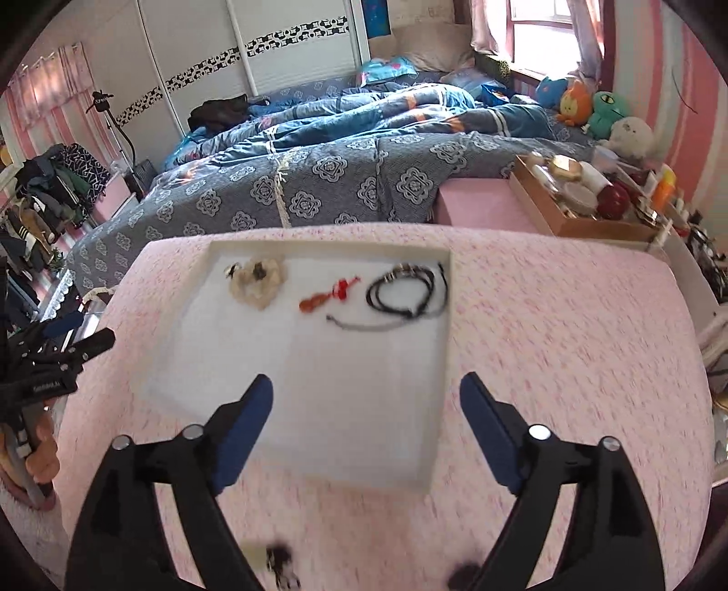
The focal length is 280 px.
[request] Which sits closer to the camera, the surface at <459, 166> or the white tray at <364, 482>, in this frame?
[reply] The nearer one is the white tray at <364, 482>.
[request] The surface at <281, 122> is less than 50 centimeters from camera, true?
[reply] no
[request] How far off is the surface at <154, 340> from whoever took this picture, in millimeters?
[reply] It's roughly 306 millimeters from the lens.
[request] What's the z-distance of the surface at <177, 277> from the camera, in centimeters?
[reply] The camera is 37.7 centimeters from the surface at <177, 277>.
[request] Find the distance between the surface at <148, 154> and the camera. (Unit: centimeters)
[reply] 216.7 centimeters.
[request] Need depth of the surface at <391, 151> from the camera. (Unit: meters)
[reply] 0.586 meters from the camera.
